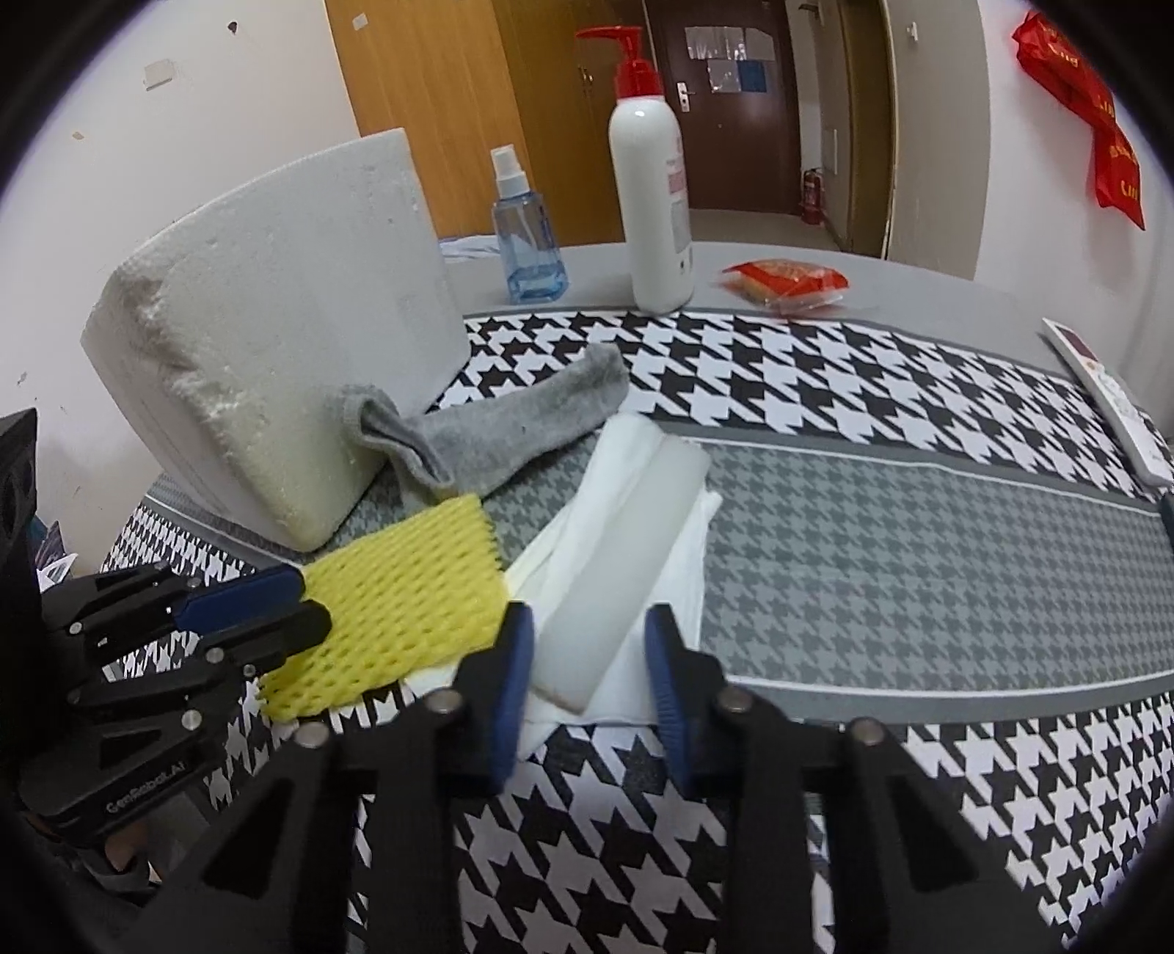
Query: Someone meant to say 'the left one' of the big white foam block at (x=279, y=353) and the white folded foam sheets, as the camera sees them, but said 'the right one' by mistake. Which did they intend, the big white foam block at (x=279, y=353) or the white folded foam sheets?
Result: The big white foam block
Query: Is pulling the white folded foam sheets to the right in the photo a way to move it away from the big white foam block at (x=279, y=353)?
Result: Yes
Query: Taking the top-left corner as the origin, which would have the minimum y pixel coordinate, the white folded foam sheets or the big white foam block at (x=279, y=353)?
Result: The big white foam block
